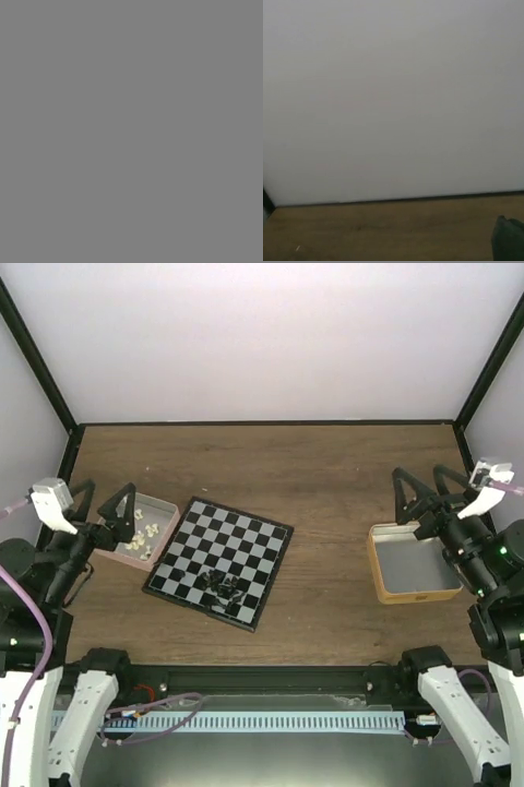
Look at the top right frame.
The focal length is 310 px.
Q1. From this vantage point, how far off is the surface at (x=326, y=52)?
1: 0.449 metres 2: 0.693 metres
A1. 2

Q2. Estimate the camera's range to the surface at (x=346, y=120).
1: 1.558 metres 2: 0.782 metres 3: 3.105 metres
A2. 2

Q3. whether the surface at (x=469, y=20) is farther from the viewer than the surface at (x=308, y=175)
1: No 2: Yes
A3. 1

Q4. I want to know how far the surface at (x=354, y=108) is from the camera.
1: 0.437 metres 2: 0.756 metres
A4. 2

